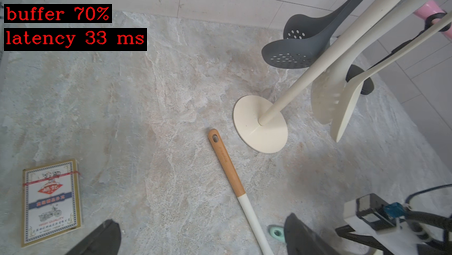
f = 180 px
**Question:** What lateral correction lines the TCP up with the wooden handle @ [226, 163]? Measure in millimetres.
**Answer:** 41 to the right

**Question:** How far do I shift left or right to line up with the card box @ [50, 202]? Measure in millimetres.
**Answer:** 194 to the left

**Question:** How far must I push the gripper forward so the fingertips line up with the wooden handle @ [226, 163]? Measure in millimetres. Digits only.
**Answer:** 193

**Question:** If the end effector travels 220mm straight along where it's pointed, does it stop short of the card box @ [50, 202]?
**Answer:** no

